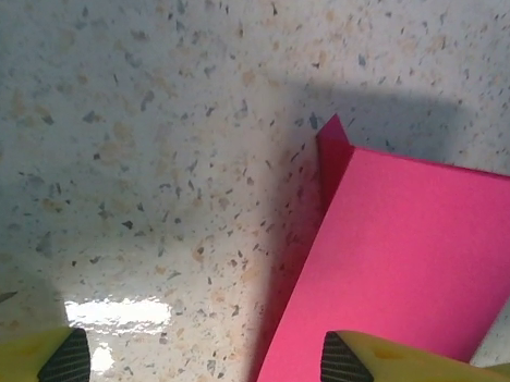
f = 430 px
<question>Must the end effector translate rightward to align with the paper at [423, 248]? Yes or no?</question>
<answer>Yes.</answer>
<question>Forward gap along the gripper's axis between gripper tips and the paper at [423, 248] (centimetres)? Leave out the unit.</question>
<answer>4.2</answer>
